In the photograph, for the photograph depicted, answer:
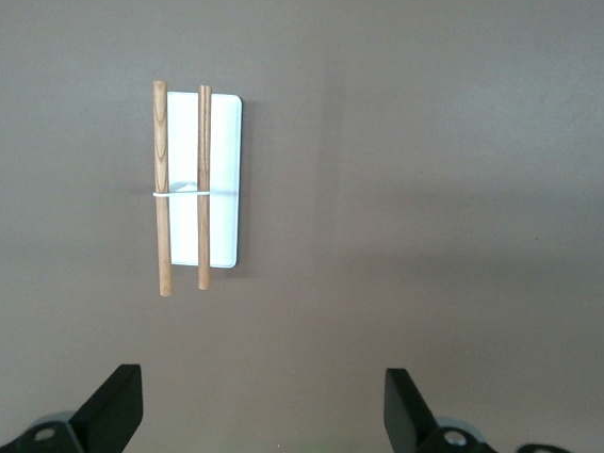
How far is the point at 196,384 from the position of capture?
2.116 feet

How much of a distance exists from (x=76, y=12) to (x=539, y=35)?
0.604 metres

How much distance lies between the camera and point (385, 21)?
53.8cm

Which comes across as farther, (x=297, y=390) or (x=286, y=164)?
(x=297, y=390)

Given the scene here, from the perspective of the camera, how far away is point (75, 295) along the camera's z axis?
619mm

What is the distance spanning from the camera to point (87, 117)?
56.7cm

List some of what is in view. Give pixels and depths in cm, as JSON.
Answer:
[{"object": "rack", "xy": [202, 184], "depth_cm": 48.0}]

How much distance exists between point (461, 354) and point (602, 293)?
21.7 cm

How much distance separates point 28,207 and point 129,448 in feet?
1.389

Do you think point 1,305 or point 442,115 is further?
point 1,305

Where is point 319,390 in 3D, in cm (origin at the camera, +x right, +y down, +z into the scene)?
(2.7, 25.8, 64.3)

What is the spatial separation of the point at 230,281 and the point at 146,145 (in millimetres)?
228

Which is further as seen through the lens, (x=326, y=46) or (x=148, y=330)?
(x=148, y=330)

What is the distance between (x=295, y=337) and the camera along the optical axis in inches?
24.62

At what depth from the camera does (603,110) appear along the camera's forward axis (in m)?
0.555

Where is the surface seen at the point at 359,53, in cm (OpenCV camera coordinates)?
(7.5, -22.5, 54.5)

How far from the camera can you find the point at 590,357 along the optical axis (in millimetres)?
623

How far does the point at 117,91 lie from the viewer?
1.834 feet
